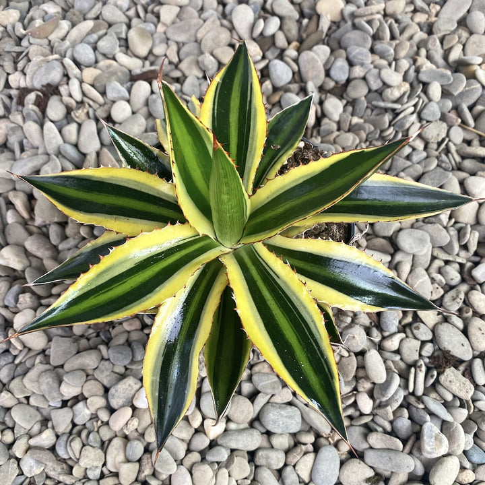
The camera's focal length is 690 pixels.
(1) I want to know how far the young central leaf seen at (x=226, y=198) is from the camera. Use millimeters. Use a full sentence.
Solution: The camera is separated from the young central leaf seen at (x=226, y=198) by 402 millimeters.
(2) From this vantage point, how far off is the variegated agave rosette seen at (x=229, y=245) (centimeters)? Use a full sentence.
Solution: Measured from the camera, the variegated agave rosette seen at (x=229, y=245) is 44.1 centimeters away.
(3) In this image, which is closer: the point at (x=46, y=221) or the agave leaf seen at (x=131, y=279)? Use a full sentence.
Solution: When the point at (x=46, y=221) and the agave leaf seen at (x=131, y=279) are compared by distance to the camera, the closer is the agave leaf seen at (x=131, y=279).
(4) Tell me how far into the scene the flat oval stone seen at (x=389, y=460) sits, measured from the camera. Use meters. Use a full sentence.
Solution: In camera coordinates, the flat oval stone seen at (x=389, y=460) has a depth of 0.548 meters.
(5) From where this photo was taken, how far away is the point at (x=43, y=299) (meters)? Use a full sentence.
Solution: The z-distance from the camera to the point at (x=43, y=299) is 0.596 meters.
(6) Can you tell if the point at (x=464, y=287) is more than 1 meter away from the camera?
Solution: no
